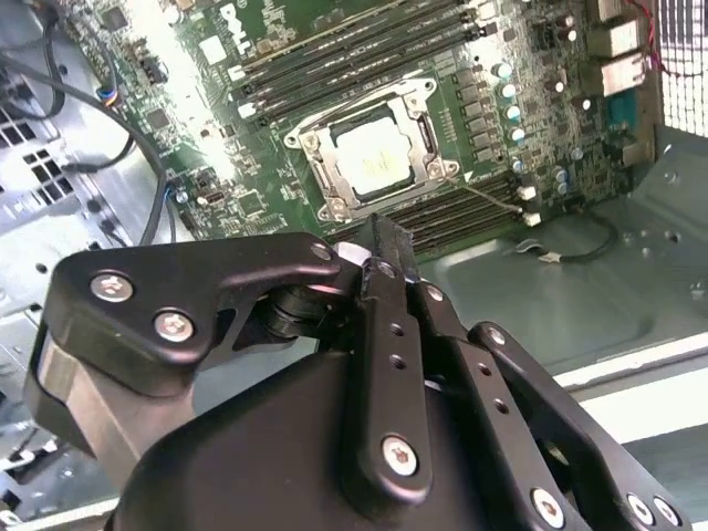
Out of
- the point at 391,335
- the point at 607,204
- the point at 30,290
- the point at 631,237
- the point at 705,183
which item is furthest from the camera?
the point at 607,204

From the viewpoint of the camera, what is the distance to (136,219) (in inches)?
13.02

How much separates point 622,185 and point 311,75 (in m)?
0.229

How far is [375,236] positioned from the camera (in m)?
0.148

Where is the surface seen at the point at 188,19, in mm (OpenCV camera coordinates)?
(-97, -145, 257)

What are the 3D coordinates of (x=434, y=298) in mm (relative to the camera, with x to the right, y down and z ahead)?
(23, 10, 126)

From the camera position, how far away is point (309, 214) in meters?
0.316

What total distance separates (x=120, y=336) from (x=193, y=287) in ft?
0.058

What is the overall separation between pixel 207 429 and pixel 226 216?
271mm

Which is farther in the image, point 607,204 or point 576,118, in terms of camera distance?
point 607,204

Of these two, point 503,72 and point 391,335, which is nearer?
point 391,335

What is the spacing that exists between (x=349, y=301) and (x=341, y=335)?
0.035ft

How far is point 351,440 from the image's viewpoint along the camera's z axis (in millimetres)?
65

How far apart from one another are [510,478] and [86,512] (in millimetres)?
256

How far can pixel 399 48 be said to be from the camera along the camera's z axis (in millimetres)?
265

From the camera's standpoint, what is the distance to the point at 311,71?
26.9 centimetres

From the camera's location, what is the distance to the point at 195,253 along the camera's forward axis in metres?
0.089

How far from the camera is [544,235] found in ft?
1.021

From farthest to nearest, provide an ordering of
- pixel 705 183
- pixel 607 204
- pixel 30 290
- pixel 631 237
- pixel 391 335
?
pixel 607 204 > pixel 631 237 > pixel 30 290 > pixel 705 183 > pixel 391 335

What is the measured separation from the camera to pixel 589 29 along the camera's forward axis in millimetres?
258

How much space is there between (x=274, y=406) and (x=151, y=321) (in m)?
0.024

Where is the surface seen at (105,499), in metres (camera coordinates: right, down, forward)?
(-0.132, 0.127, 0.232)

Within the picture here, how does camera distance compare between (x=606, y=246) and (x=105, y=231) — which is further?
(x=105, y=231)
